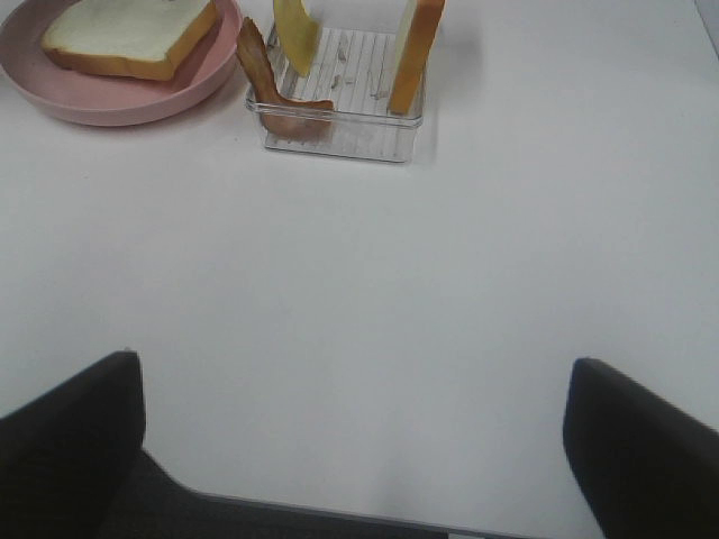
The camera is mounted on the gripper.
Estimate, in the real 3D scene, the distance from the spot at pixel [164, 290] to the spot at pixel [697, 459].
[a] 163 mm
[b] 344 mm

b

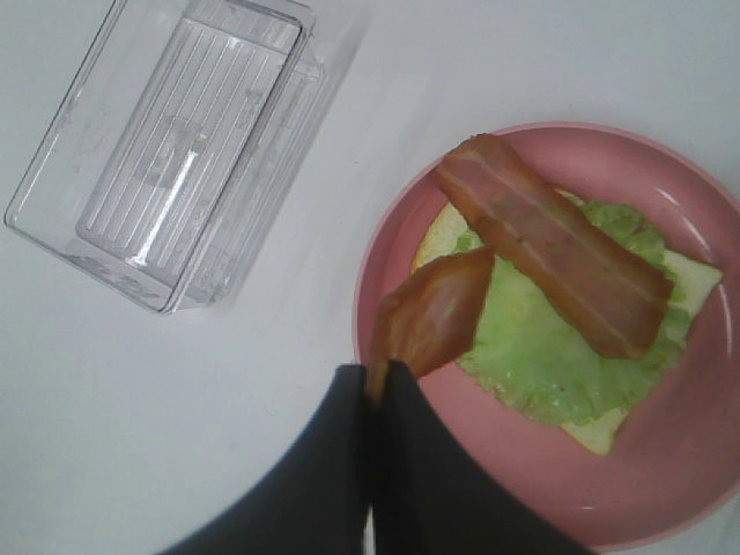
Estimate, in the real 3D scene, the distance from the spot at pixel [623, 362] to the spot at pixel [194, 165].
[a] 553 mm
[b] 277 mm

b

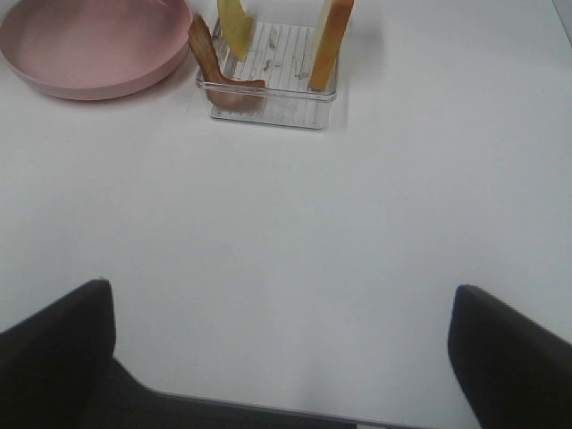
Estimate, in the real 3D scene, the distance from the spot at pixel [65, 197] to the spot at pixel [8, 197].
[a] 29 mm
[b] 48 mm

b

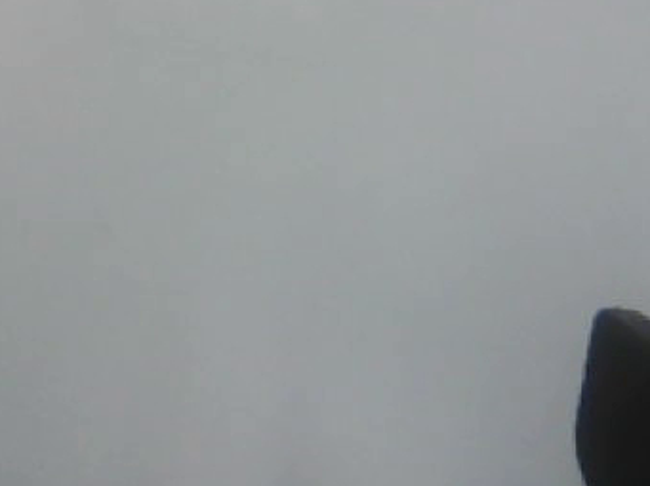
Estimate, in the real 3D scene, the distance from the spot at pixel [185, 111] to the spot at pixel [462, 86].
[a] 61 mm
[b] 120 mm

b

